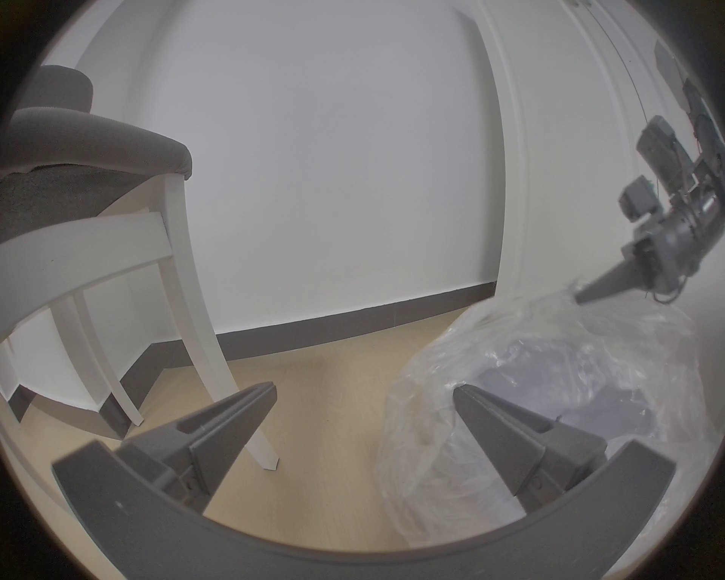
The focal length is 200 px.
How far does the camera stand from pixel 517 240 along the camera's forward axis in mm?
428

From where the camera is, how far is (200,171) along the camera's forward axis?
341 mm

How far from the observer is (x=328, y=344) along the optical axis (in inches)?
23.56

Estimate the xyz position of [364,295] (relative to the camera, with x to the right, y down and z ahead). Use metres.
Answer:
(0.010, 0.016, 0.612)

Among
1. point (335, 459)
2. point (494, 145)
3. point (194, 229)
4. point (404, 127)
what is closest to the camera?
point (335, 459)

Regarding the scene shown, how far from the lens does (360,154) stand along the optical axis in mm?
471

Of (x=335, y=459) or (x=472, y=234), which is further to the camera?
(x=472, y=234)

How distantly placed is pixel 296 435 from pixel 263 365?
253mm

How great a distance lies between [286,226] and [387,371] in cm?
45.1

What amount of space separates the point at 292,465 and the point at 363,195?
2.058 feet

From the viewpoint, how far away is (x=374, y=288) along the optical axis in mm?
617

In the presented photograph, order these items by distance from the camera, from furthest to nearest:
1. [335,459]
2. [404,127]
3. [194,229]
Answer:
[404,127]
[194,229]
[335,459]

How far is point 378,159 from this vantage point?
0.491 meters

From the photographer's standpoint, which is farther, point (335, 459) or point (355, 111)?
point (355, 111)

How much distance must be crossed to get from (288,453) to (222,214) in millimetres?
533

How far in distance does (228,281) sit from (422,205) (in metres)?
0.615

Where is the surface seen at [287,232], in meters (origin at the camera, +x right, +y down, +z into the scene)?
(-0.189, -0.150, 0.471)

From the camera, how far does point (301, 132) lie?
1.310 ft

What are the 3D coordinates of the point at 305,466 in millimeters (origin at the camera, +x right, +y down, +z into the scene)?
(-92, 290, 245)

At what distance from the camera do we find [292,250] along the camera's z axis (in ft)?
1.609

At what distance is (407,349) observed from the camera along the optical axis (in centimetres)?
55.7

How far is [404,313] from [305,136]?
0.627 m

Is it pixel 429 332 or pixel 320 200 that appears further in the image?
pixel 429 332
